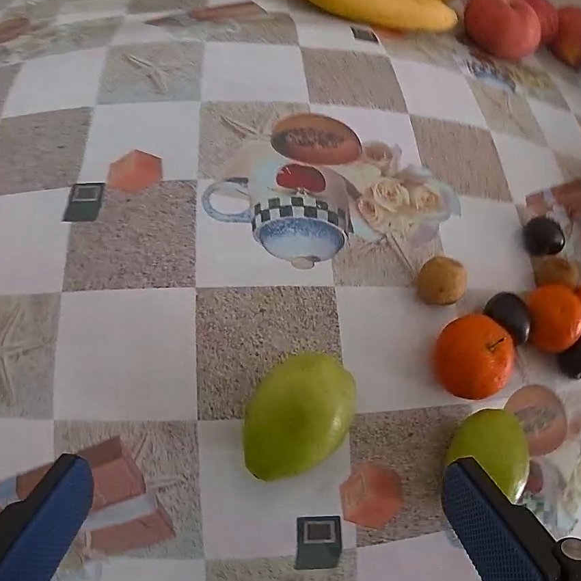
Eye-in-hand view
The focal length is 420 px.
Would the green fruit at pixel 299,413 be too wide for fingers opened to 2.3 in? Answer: No
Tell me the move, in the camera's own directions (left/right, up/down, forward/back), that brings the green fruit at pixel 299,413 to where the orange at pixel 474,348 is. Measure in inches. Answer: right: 3.1, then up: 0.9, then forward: 0.7
